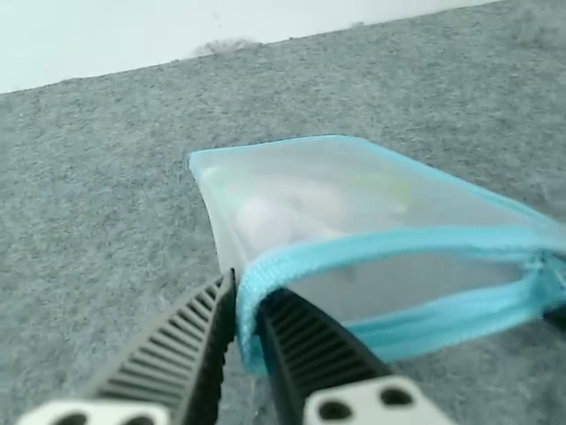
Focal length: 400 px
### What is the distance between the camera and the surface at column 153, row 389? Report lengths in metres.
About 0.080 m.

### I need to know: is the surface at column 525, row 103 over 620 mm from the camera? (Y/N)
N.

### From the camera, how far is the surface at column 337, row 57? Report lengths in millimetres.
About 410 mm.

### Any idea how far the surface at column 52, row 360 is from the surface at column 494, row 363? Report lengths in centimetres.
About 23.6 cm.

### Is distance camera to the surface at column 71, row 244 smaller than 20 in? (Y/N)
Y.

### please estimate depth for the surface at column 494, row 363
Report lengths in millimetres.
About 212 mm.

